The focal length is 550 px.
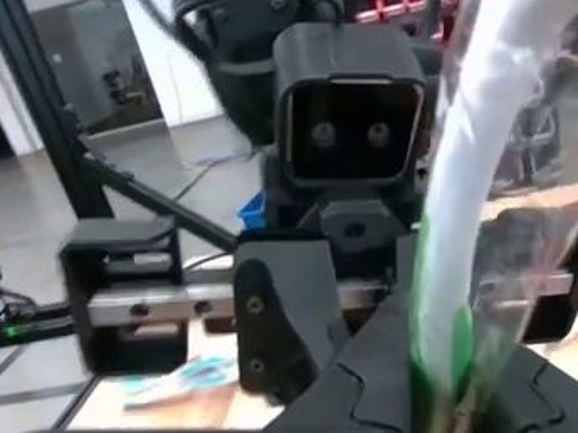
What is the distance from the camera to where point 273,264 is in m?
0.169

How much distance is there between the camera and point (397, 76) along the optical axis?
17.3cm

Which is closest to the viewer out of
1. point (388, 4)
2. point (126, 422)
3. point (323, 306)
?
point (323, 306)

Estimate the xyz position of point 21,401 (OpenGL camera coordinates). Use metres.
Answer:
(-1.082, -0.761, -2.381)

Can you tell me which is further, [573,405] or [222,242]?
[222,242]

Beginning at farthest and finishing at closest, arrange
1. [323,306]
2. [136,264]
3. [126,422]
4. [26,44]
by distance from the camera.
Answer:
[26,44]
[126,422]
[136,264]
[323,306]

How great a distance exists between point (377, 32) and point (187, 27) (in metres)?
0.087

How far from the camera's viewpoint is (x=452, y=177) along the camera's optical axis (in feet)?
0.211

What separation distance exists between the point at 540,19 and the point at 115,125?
220.28 inches

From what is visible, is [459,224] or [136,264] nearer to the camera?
[459,224]

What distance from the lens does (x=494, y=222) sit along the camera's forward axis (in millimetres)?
65

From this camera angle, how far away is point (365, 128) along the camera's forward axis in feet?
0.612

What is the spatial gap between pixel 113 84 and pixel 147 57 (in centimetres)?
39.4

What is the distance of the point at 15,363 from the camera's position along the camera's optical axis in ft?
8.928

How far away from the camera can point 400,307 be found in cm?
9.7

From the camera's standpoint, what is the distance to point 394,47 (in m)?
0.184

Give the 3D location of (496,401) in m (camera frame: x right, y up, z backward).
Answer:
(0.026, -0.023, -0.064)

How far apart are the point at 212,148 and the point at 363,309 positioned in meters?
4.931

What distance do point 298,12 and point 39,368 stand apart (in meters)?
2.727

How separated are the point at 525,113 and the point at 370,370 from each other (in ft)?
0.124

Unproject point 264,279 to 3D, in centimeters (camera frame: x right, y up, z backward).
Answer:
(-0.7, -1.9, -16.9)

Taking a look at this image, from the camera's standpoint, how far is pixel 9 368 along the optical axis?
2.684m

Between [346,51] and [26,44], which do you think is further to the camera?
[26,44]
